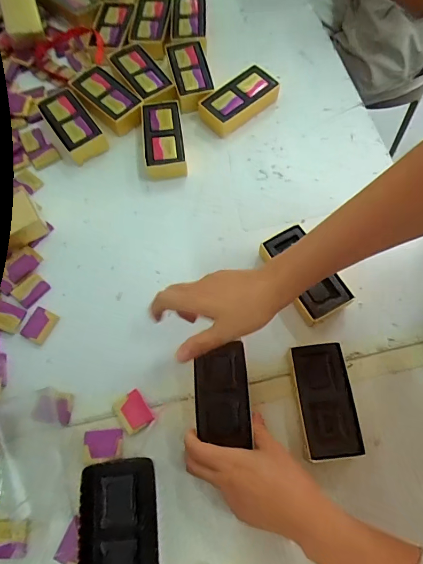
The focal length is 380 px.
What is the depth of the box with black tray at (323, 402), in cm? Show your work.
Opposite edges: (316, 344), (337, 459)
Real size ≈ 12.5 cm
Size in pixels = √((337 - 316)² + (459 - 344)²) = 117 px
Distance from the camera = focal length · real size / size in pixels = 380 · 12.5 / 117 = 40.6 cm
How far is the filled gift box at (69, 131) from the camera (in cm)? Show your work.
Opposite edges: (47, 97), (92, 158)
Real size ≈ 11.2 cm
Size in pixels = √((92 - 47)² + (158 - 97)²) = 76 px
Distance from the camera = focal length · real size / size in pixels = 380 · 11.2 / 76 = 56.0 cm
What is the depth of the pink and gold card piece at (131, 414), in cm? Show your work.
Opposite edges: (122, 396), (143, 429)
Real size ≈ 4.2 cm
Size in pixels = √((143 - 122)² + (429 - 396)²) = 39 px
Distance from the camera = focal length · real size / size in pixels = 380 · 4.2 / 39 = 40.9 cm
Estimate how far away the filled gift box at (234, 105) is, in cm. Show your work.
Opposite edges: (205, 124), (273, 77)
Real size ≈ 12.2 cm
Size in pixels = √((273 - 205)² + (124 - 77)²) = 83 px
Distance from the camera = focal length · real size / size in pixels = 380 · 12.2 / 83 = 55.9 cm
